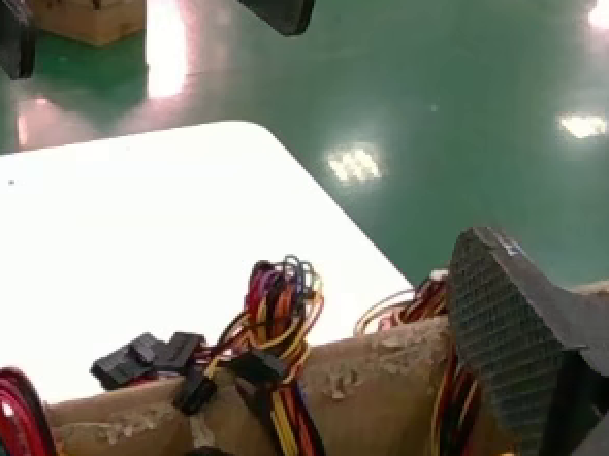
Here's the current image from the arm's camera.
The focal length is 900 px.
Q: Find the distance between the spot at (x=484, y=81) and the camera. Answer in m. Leave out the unit.
A: 2.89
Q: What depth does the camera see the spot at (x=397, y=85) at? Answer in m. Leave out the unit.
A: 2.84
Q: Estimate depth: the spot at (x=484, y=438). Answer in m. Leave out the unit.
A: 0.48
Q: What's the z-distance of the spot at (x=430, y=250) from the camera? Answer in m. Leave out the unit.
A: 2.14
Q: Is the spot at (x=250, y=69) more in the foreground than the spot at (x=236, y=399)?
A: no
